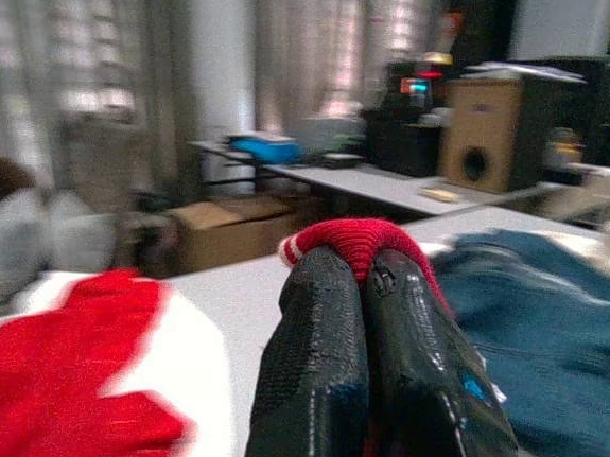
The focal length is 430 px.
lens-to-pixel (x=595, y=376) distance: 42.2cm
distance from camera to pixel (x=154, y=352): 47.2cm
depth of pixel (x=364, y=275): 8.1cm
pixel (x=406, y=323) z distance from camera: 6.5cm
